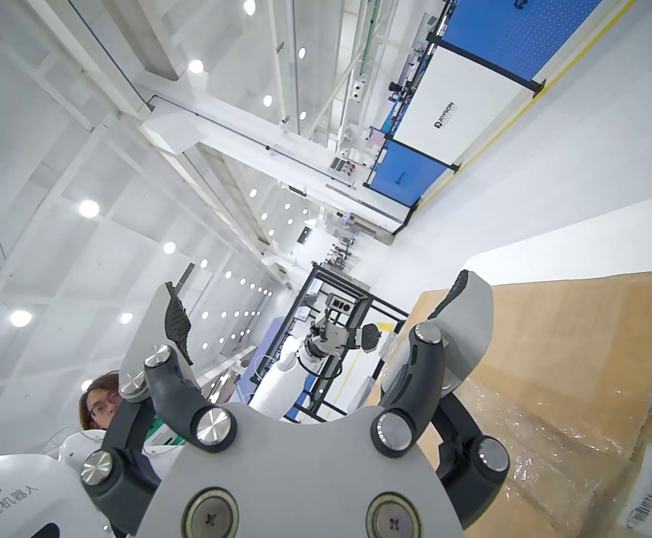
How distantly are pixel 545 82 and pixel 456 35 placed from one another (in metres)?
0.942

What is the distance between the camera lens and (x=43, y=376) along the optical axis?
2968 mm

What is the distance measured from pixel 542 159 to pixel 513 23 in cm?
129.4

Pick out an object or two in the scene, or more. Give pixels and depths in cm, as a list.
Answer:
- box (550, 345): 29.5 cm

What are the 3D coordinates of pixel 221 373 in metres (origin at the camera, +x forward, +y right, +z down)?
(5.743, -2.113, 2.600)

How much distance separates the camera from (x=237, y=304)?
6.398 m

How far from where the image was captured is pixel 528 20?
1.688 m

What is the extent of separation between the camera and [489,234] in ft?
6.059

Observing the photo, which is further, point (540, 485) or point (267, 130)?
point (267, 130)

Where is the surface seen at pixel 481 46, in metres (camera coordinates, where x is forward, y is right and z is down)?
(2.051, 1.596, -2.007)

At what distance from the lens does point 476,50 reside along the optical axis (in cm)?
210.5

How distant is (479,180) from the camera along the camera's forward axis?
249.8cm

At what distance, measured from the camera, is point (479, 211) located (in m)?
2.190

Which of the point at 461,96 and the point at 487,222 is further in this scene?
the point at 461,96

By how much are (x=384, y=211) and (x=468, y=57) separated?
102.00 inches

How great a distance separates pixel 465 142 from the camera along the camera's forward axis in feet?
9.912

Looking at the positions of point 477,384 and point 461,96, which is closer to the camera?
point 477,384

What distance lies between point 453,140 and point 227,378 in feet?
20.714
